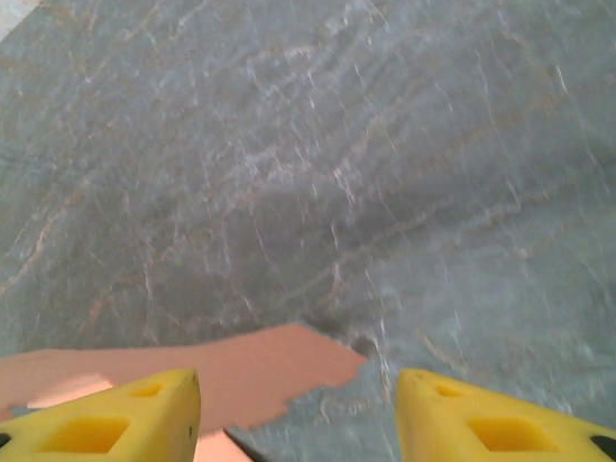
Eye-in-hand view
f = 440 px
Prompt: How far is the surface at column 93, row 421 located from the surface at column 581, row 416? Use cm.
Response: 14.1 centimeters

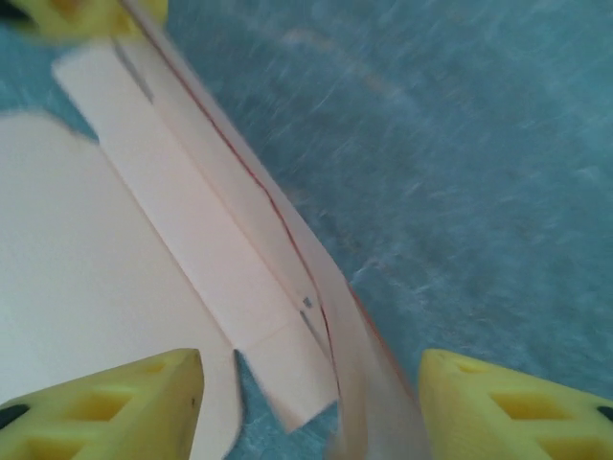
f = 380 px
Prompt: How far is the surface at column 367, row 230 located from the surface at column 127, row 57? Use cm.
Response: 18.0 centimeters

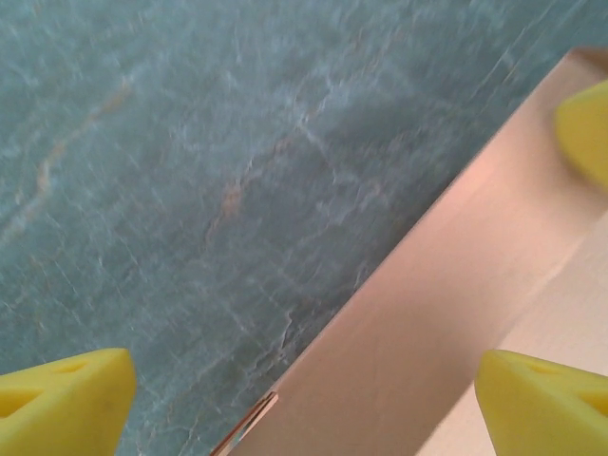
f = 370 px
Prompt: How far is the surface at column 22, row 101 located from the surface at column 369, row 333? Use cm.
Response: 25.5 centimeters

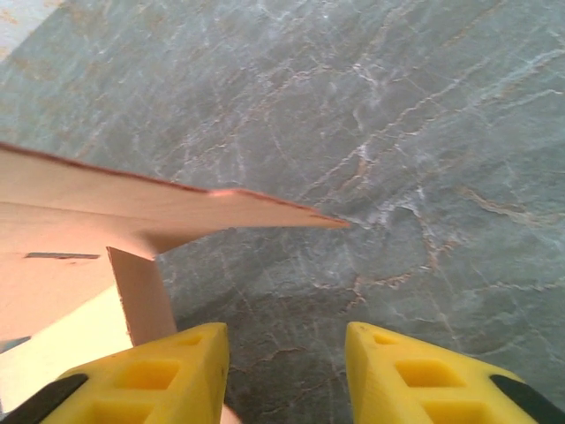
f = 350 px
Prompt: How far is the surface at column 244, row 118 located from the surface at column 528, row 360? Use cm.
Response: 16.7 centimeters

